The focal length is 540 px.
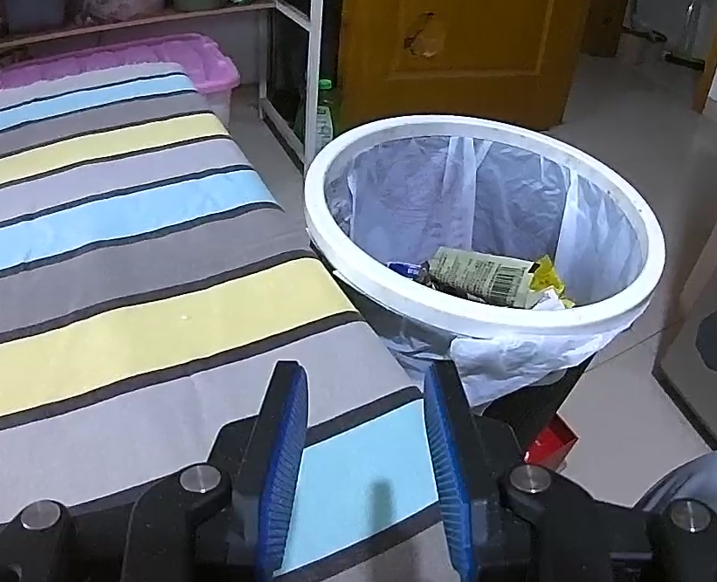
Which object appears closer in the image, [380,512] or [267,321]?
[380,512]

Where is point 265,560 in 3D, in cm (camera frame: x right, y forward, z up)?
(-1.4, 7.2, -4.0)

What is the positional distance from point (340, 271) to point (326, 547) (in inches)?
6.03

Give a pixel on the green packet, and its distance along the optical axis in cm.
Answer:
[482,272], 34.2 cm

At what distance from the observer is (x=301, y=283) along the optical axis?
0.895ft

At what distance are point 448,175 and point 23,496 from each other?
1.274 feet

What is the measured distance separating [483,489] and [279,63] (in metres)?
1.445

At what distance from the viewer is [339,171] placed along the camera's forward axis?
1.229ft

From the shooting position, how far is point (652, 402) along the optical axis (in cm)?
86.1

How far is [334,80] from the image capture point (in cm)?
128.2

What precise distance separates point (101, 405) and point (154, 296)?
6.9 centimetres

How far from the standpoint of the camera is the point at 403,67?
1.302 meters

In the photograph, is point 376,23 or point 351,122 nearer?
point 376,23

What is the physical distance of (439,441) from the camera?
0.093 m

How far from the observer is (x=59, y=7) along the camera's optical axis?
3.187 ft

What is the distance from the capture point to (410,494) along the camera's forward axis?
0.190 metres

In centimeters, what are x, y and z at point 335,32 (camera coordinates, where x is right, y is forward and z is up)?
(-5.9, 122.4, 63.9)

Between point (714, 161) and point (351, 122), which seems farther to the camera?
point (714, 161)
